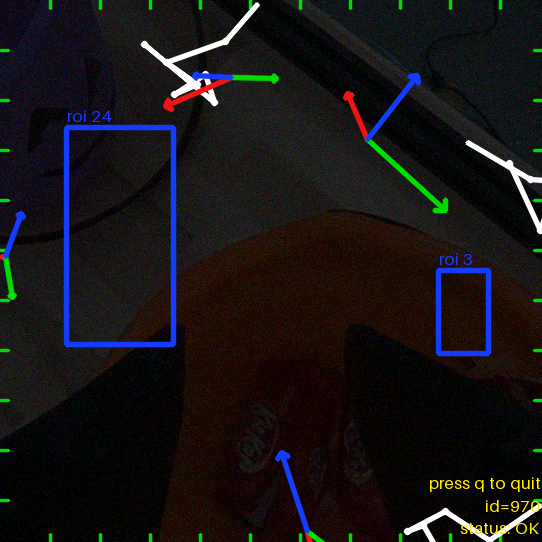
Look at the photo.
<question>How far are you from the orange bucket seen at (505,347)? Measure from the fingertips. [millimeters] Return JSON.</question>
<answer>{"answer_mm": 99}</answer>
